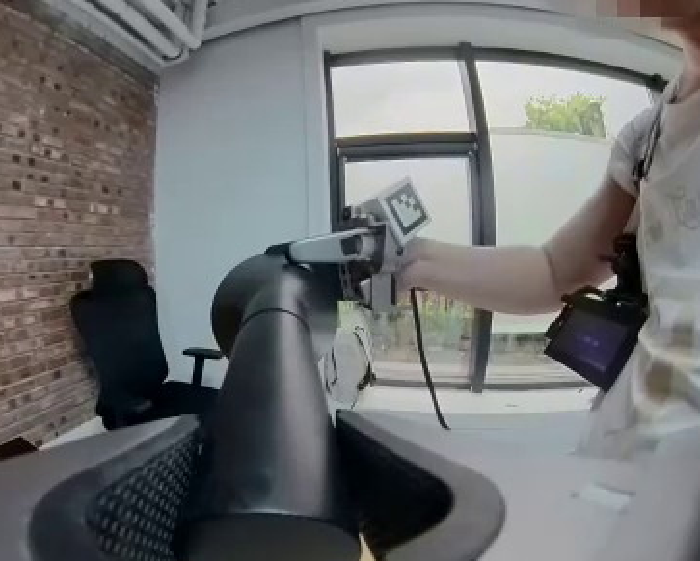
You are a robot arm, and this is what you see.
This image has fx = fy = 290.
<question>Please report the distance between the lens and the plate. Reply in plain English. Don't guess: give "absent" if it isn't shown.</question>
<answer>absent</answer>
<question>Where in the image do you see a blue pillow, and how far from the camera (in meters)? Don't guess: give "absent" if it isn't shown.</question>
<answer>absent</answer>
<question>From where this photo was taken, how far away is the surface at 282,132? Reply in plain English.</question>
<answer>In this image, the depth of the surface at 282,132 is roughly 1.52 m.</answer>
